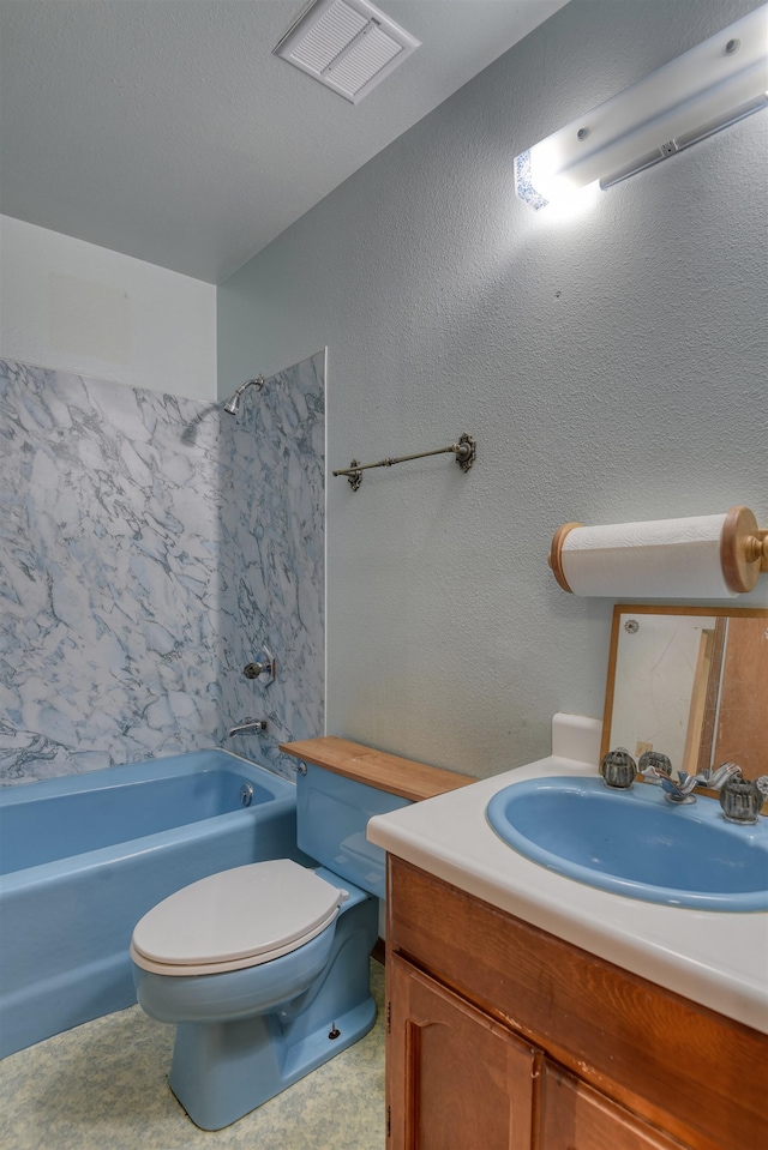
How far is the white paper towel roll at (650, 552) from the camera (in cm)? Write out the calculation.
Edges: (562, 571), (721, 556)
Real size ≈ 28.1 cm
Apparent size = √((721 - 562)² + (571 - 556)²) = 160 px
Focal length ≈ 610 px
Depth = focal length × real size / apparent size = 610 × 28.1 / 160 = 107.1 cm
